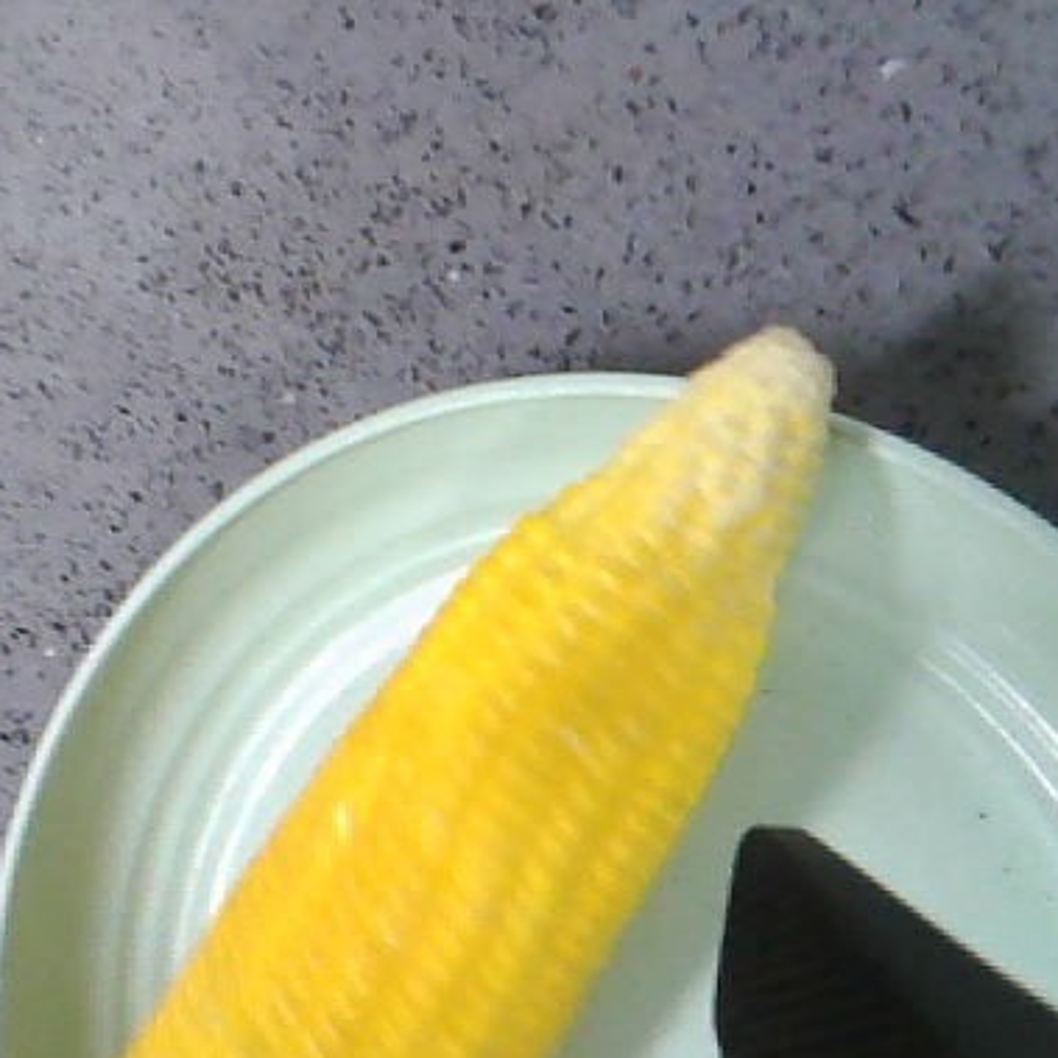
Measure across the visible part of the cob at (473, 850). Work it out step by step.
True size ~ 4.2 cm
Opposite edges: (330, 756), (612, 942)
Apparent size = sqrt((612 - 330)**2 + (942 - 756)**2) = 338 px
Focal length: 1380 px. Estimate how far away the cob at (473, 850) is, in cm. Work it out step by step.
Distance from the camera = focal length * true size / apparent size = 1380 * 4.2 / 338 = 17.1 cm
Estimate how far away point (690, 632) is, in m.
0.16
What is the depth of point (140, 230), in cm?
26.6
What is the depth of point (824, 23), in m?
0.21
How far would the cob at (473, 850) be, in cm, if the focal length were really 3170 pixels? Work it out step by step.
Distance from the camera = focal length * true size / apparent size = 3170 * 4.2 / 338 = 39.4 cm
